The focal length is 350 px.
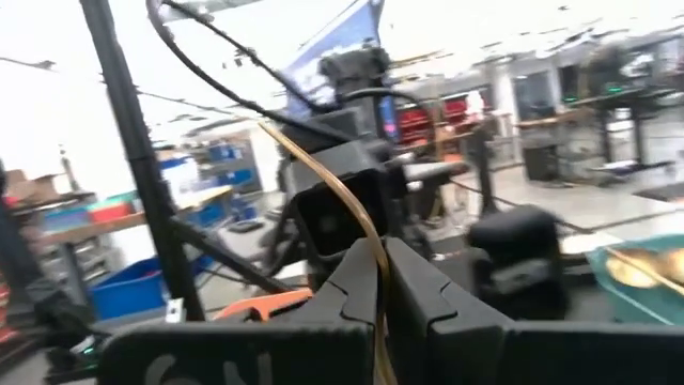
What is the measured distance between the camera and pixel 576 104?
13.992 ft

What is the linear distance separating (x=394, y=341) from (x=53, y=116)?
12.743 feet

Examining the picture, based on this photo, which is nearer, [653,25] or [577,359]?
[577,359]

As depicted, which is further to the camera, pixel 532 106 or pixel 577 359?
pixel 532 106

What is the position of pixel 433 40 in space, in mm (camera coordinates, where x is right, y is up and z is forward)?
(1050, 1865, 4176)

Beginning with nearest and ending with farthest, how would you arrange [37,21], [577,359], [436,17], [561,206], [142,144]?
[577,359]
[142,144]
[37,21]
[561,206]
[436,17]

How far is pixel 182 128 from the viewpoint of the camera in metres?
3.669

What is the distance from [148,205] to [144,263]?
1.951 meters

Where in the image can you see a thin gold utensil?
(347, 197)

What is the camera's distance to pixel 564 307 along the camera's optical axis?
17.2 cm

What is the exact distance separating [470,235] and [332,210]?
7.2 cm

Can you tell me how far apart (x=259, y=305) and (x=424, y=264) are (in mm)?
498

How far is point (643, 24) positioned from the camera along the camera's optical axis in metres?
4.027

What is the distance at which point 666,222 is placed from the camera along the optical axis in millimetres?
2707

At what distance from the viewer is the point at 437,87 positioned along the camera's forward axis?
4.362 metres

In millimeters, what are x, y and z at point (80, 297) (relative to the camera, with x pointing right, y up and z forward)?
(-1530, -596, 1966)

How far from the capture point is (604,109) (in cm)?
421.0

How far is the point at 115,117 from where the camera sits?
499mm
